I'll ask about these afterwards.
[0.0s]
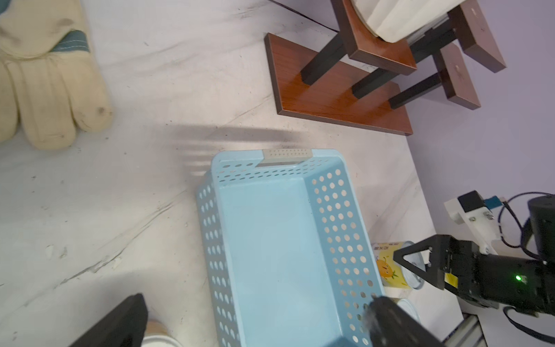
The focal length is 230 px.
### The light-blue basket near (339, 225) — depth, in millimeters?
Close to 355 millimetres.

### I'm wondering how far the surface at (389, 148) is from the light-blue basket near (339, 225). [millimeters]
Close to 348 millimetres.

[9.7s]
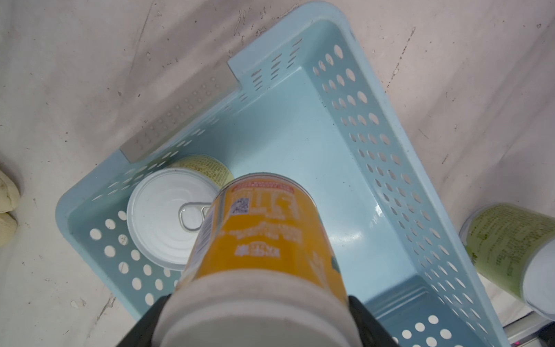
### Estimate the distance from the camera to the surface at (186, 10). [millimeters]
Roughly 194 millimetres from the viewpoint.

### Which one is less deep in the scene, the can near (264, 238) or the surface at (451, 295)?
Pretty sure it's the can near (264, 238).

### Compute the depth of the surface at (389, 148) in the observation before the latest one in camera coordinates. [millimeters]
I'd estimate 615 millimetres.

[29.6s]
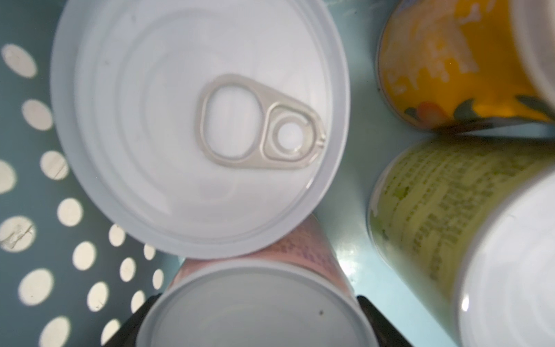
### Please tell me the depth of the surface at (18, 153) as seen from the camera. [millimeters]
Around 60 millimetres.

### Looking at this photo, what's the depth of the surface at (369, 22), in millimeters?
About 111 millimetres.

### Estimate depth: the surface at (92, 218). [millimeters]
Estimated at 79 millimetres.

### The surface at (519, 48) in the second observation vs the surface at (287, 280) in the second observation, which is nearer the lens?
That's the surface at (287, 280) in the second observation.

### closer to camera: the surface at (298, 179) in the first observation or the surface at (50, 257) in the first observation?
The surface at (50, 257) in the first observation is the nearer one.

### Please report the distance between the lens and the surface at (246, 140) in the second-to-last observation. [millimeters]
I'd estimate 216 millimetres.

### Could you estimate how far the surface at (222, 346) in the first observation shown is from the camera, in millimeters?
Close to 236 millimetres.

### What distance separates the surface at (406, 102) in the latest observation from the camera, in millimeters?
About 99 millimetres.

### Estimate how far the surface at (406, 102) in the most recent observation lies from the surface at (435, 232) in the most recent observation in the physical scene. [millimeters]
Estimated: 49 millimetres.

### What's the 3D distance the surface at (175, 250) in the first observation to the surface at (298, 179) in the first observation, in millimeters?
Estimated: 217 millimetres.

